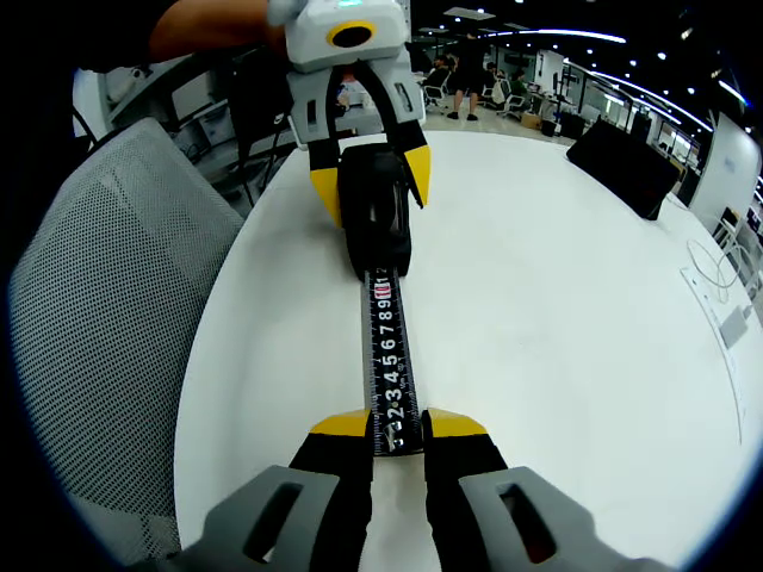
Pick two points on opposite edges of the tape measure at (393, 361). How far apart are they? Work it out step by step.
True size ≈ 2.2 cm
Edges: (370, 363), (409, 360)
Apparent size = √((409 - 370)² + (363 - 360)²) = 39 px
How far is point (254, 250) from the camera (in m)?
0.22
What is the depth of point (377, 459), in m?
0.11
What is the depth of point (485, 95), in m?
3.41
